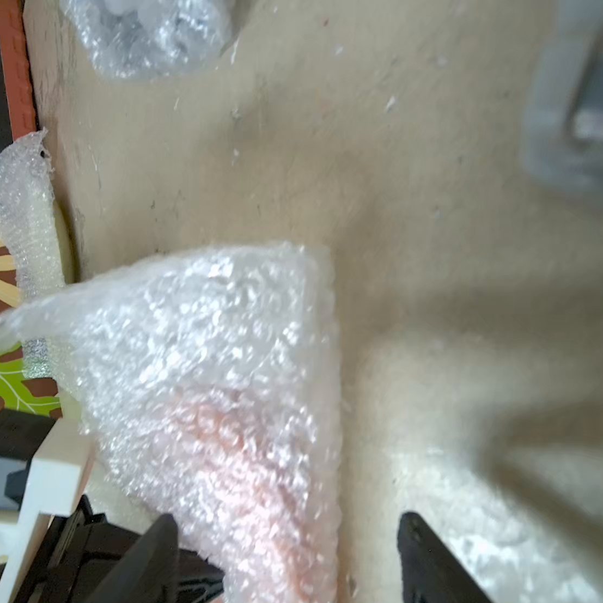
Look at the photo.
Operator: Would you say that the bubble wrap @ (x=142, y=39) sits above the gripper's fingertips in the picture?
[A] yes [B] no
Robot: [A] yes
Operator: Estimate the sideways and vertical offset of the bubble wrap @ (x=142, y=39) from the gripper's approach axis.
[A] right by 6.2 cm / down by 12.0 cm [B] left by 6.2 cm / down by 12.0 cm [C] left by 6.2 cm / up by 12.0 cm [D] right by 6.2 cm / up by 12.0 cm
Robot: [C] left by 6.2 cm / up by 12.0 cm
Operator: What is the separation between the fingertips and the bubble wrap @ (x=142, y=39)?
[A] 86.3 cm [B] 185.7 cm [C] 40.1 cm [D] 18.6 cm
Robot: [D] 18.6 cm
